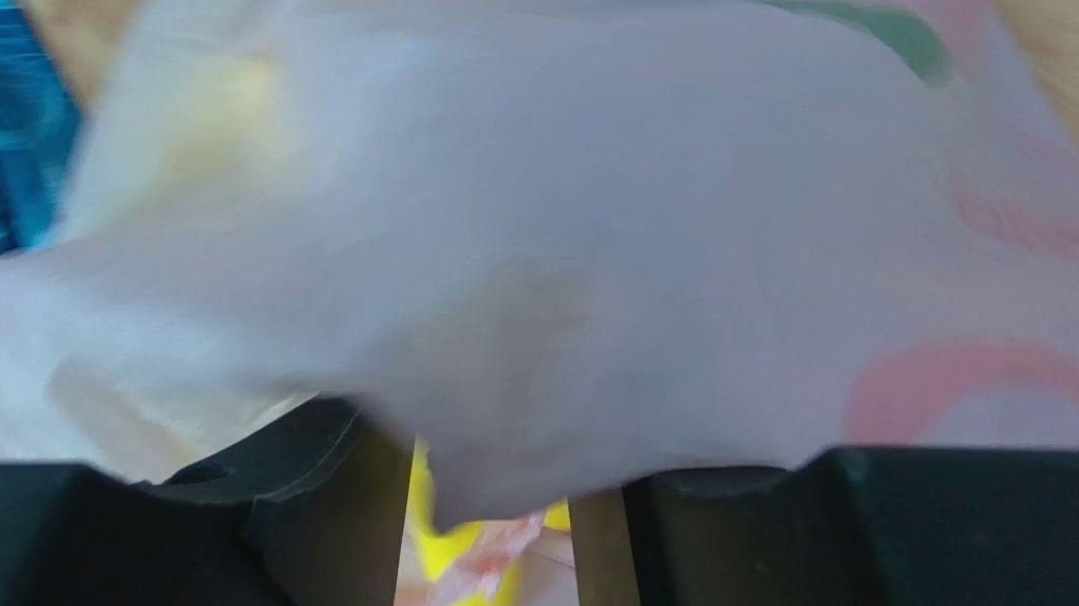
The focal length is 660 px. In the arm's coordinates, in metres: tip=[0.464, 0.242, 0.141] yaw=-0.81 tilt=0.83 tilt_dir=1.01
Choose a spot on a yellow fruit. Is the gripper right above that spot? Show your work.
Yellow fruit: pixel (472, 594)
Where the gripper would land: (564, 290)
Offset right in the picture ≈ -0.028 m
Offset up in the picture ≈ -0.106 m
Picture right, in the arm's axes = (cos(yaw), sin(yaw)) = (cos(-0.81), sin(-0.81)) = (0.689, -0.724)
Picture up, in the arm's axes = (-sin(yaw), cos(yaw)) = (0.724, 0.689)
Move = offset right · picture right + offset up · picture up = -0.028 · (0.689, -0.724) + (-0.106) · (0.724, 0.689) = (-0.096, -0.053) m
New position = tip + move = (0.464, 0.242) + (-0.096, -0.053) = (0.368, 0.189) m
Length of the move = √((-0.096)² + (-0.053)²) = 0.110 m
Lined up (within 0.02 m)? 0.110 ≥ 0.02, so no
